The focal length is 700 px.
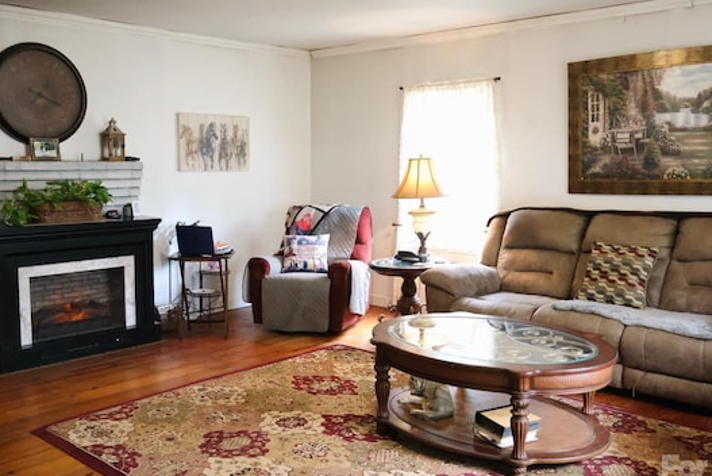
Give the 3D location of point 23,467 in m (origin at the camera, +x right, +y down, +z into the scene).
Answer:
(-1.48, 1.02, 3.13)

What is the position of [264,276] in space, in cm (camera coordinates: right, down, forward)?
(-71, 30, 544)

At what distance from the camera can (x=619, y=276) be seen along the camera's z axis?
4409 mm

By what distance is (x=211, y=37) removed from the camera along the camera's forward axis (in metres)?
6.00

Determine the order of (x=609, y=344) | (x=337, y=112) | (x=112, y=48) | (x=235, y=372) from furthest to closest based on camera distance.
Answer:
(x=337, y=112) > (x=112, y=48) > (x=235, y=372) > (x=609, y=344)

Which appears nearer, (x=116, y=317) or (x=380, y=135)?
(x=116, y=317)

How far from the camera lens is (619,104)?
4825 millimetres

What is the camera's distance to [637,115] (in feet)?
15.6

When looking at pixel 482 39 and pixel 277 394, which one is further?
pixel 482 39

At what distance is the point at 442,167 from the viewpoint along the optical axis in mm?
5854

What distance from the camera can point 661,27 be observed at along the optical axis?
4.62m

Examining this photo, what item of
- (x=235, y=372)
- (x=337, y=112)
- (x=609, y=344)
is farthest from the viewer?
(x=337, y=112)

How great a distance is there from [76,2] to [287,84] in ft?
7.64

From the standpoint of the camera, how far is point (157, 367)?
4.61m

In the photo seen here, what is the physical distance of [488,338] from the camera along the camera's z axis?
347 cm

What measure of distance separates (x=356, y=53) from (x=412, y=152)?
3.77 feet

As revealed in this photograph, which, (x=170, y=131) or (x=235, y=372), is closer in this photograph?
(x=235, y=372)

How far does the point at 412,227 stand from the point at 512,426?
2796 millimetres

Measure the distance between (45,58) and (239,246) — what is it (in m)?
2.27

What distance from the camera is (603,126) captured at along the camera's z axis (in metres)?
4.92

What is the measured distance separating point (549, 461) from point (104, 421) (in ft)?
7.33

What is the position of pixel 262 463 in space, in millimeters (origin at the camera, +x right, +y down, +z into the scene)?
(-420, 1015, 3144)

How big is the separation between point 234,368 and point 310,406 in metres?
0.90
